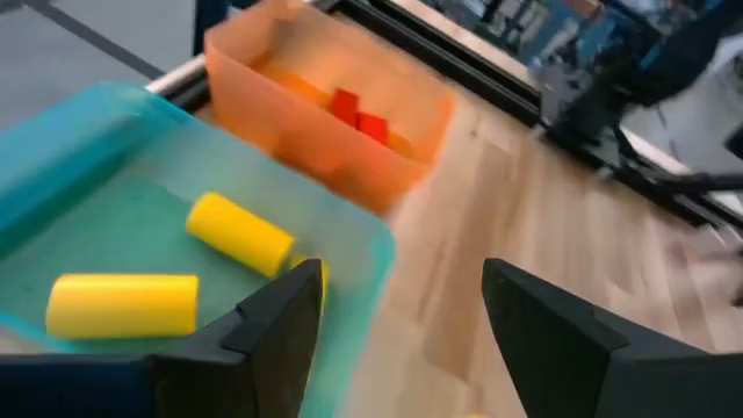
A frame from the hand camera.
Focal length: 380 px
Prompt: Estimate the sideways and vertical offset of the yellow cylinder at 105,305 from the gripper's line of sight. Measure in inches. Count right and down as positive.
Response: -5.4, 1.8

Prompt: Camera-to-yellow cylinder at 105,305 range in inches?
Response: 6.9

